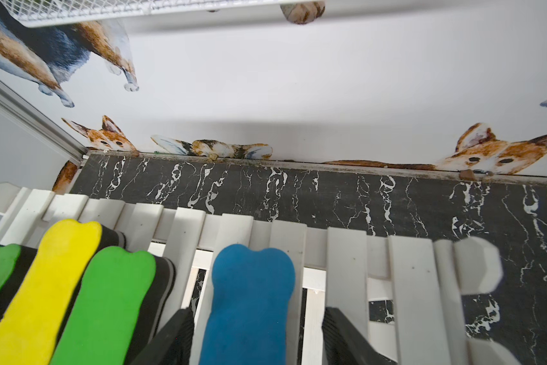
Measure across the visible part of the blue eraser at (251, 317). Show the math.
True size ≈ 3.4 cm
Edge pixels: (209, 314), (286, 321)
Apparent size = √((286 − 209)² + (321 − 314)²) = 77 px
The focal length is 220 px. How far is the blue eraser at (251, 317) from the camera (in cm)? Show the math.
Depth = focal length × true size ÷ apparent size = 220 × 3.4 ÷ 77 = 9.7 cm
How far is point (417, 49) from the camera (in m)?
0.266
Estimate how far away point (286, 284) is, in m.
0.101
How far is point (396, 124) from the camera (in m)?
0.365
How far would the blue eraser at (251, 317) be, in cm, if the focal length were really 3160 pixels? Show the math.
Depth = focal length × true size ÷ apparent size = 3160 × 3.4 ÷ 77 = 139.5 cm
